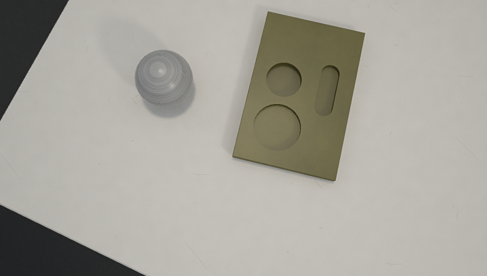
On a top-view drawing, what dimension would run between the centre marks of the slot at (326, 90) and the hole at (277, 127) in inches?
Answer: 2.5 inches
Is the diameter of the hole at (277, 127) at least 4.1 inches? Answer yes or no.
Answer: no
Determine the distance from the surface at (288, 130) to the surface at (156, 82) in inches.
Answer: 5.5 inches
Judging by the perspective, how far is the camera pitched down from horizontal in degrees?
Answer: 81 deg
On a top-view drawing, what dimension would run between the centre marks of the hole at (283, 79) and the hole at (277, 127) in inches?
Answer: 2.0 inches
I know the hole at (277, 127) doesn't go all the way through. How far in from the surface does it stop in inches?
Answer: 0.2 inches
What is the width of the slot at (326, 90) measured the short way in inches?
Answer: 0.8 inches
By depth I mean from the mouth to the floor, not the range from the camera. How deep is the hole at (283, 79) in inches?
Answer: 0.3 inches
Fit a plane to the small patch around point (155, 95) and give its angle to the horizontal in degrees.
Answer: 51 deg
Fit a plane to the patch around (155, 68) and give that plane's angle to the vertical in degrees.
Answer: 84 deg
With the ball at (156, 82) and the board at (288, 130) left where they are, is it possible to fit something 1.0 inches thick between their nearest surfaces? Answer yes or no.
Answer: yes
